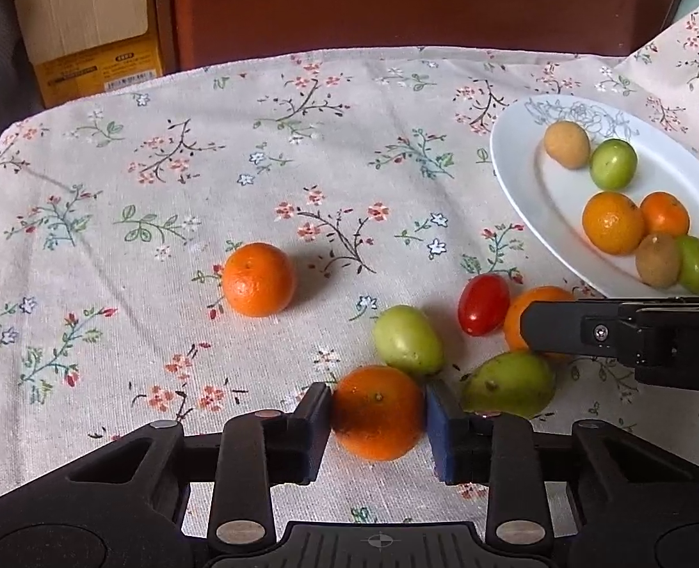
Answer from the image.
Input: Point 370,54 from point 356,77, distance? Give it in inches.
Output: About 1.2 in.
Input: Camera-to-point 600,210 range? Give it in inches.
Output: Looks like 8.6 in.
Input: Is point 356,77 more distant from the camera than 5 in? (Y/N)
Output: Y
